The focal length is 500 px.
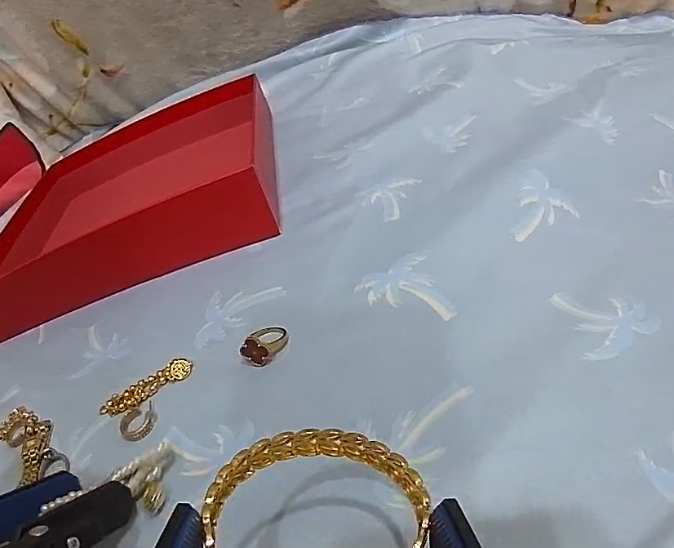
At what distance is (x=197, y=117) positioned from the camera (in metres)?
0.46

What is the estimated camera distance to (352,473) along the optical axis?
0.549ft

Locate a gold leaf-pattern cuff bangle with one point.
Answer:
(314,442)

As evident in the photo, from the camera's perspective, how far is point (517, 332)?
0.20 m

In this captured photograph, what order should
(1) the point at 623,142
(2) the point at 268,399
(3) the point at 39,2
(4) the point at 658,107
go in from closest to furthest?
1. (2) the point at 268,399
2. (1) the point at 623,142
3. (4) the point at 658,107
4. (3) the point at 39,2

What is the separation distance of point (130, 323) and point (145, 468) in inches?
4.48

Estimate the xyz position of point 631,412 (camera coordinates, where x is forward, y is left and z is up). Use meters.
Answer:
(0.155, -0.107, -0.044)

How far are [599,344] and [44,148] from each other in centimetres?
68.5

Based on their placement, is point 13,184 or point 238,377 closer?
point 238,377

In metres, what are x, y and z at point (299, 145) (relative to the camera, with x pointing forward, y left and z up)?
(0.412, 0.030, 0.108)

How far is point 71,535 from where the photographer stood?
0.13 metres

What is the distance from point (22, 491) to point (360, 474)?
13.6cm

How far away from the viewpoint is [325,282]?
0.26 m

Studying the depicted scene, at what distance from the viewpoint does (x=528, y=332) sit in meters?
0.20

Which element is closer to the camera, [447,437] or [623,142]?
[447,437]

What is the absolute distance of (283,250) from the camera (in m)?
0.29

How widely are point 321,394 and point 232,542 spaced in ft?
0.23

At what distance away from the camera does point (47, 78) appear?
59.5 cm
